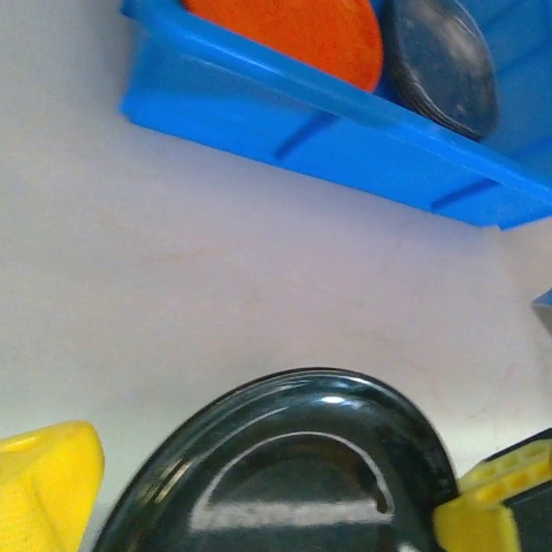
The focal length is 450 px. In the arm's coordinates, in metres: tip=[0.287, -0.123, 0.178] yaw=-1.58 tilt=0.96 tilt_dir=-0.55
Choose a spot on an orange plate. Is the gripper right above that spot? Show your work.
Orange plate: at (334, 35)
Going straight down, the gripper lands at: (206, 439)
Error right in the picture ≈ 0.094 m
Error up in the picture ≈ 0.264 m
Picture right, in the arm's axes = (cos(yaw), sin(yaw)) = (cos(-1.58), sin(-1.58)) = (-0.009, -1.000)
Picture up, in the arm's axes = (-sin(yaw), cos(yaw)) = (1.000, -0.009)
Move = error right × picture right + error up × picture up = 0.094 × (-0.009, -1.000) + 0.264 × (1.000, -0.009) = (0.263, -0.096) m
Goal = tip + move = (0.287, -0.123) + (0.263, -0.096) = (0.550, -0.219) m
Distance to move = √(0.263² + (-0.096)²) = 0.280 m
Lined up (within 0.02 m)? 0.280 ≥ 0.02, so no
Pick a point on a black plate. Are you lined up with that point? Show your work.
Black plate: at (315, 459)
Going straight down, the gripper lands at: (206, 439)
Error right in the picture ≈ 0.050 m
Error up in the picture ≈ -0.009 m
Picture right, in the arm's axes = (cos(yaw), sin(yaw)) = (cos(-1.58), sin(-1.58)) = (-0.009, -1.000)
Picture up, in the arm's axes = (-sin(yaw), cos(yaw)) = (1.000, -0.009)
Move = error right × picture right + error up × picture up = 0.050 × (-0.009, -1.000) + (-0.009) × (1.000, -0.009) = (-0.009, -0.050) m
Goal = tip + move = (0.287, -0.123) + (-0.009, -0.050) = (0.278, -0.173) m
Distance to move = √((-0.009)² + (-0.050)²) = 0.051 m
Lined up (within 0.02 m)? 0.051 ≥ 0.02, so no
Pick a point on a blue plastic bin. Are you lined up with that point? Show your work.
Blue plastic bin: at (206, 85)
Going straight down, the gripper lands at: (206, 439)
Error right in the picture ≈ -0.001 m
Error up in the picture ≈ 0.156 m
Picture right, in the arm's axes = (cos(yaw), sin(yaw)) = (cos(-1.58), sin(-1.58)) = (-0.009, -1.000)
Picture up, in the arm's axes = (-sin(yaw), cos(yaw)) = (1.000, -0.009)
Move = error right × picture right + error up × picture up = -0.001 × (-0.009, -1.000) + 0.156 × (1.000, -0.009) = (0.156, 0.000) m
Goal = tip + move = (0.287, -0.123) + (0.156, 0.000) = (0.443, -0.123) m
Distance to move = √(0.156² + 0.000²) = 0.156 m
Lined up (within 0.02 m)? 0.156 ≥ 0.02, so no
